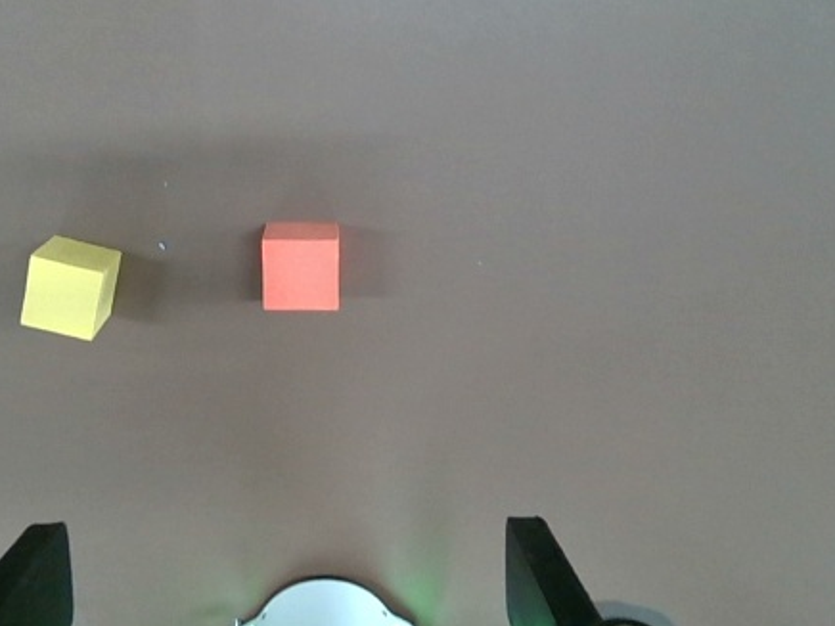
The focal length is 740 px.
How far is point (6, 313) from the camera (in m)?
0.67
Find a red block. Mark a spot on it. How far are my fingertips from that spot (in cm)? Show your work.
Where the fingertips would meet: at (288, 533), depth ≈ 16.4 cm
Red block: at (301, 251), depth ≈ 59.8 cm
Ahead = object depth - fingertip depth = 59.8 - 16.4 = 43.4 cm
Right of the fingertips ≈ -1.8 cm
Down from the fingertips ≈ -6.9 cm
Straight-line distance = sqrt(ahead^2 + right^2 + down^2) = sqrt(43.4^2 + (-1.8)^2 + (-6.9)^2) = 44.0 cm
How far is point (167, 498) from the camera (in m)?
0.73
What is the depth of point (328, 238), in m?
0.61
